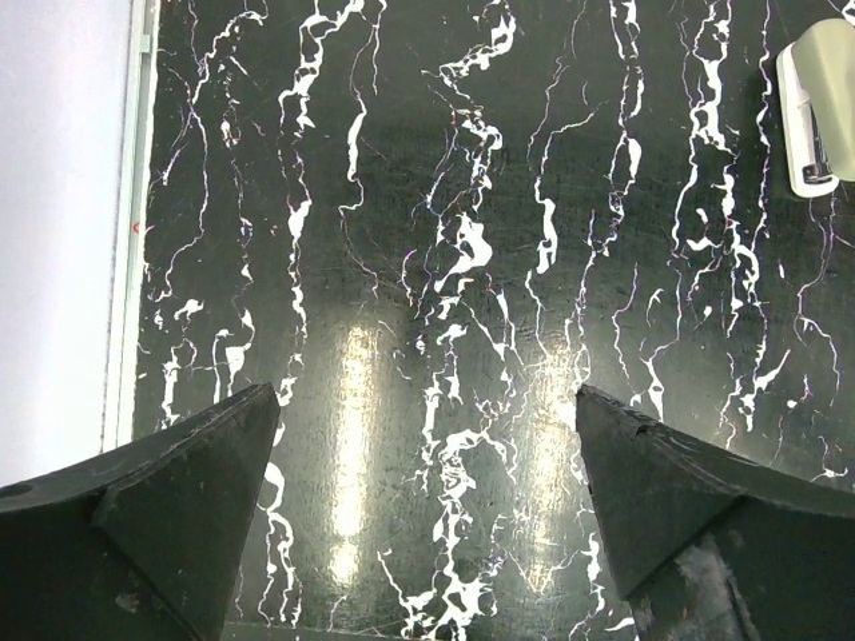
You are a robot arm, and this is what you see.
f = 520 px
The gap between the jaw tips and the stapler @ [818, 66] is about 355 mm.
